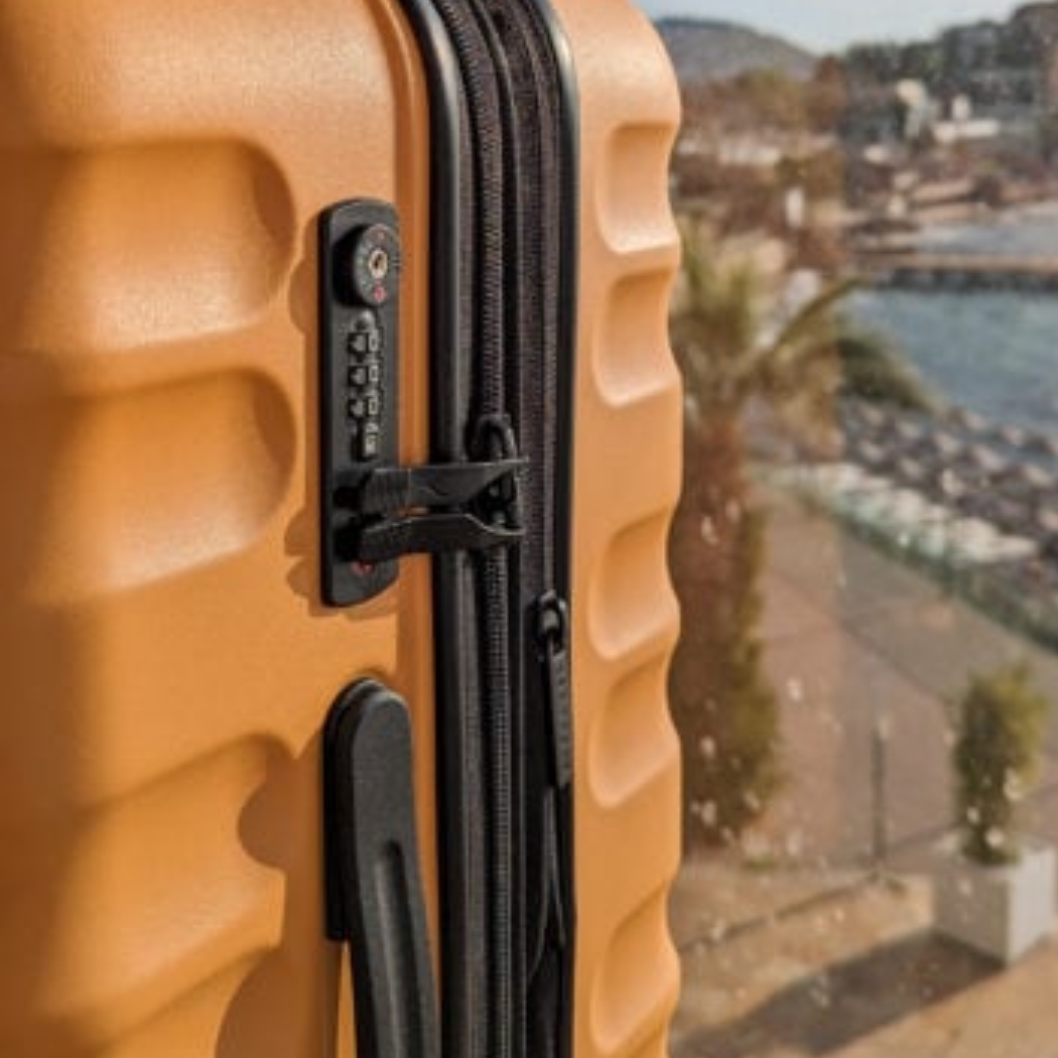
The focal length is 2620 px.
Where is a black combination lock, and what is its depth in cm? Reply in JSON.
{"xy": [358, 382], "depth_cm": 68.6}
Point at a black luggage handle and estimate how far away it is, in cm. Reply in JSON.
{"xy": [379, 893], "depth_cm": 69.2}
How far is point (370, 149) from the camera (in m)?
0.69
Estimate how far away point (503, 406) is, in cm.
71.2
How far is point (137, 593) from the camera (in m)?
0.66
